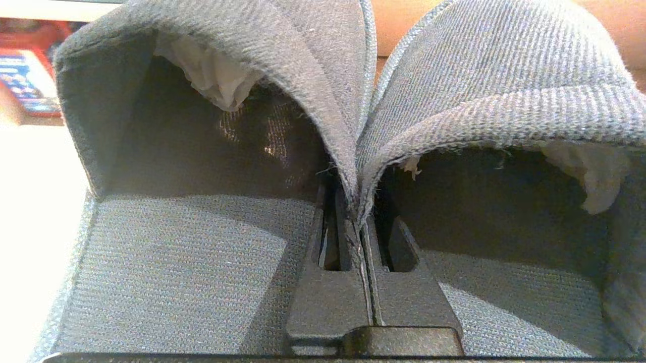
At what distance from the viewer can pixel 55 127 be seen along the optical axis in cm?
80.8

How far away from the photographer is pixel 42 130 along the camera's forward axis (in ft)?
2.66

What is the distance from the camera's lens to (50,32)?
717mm
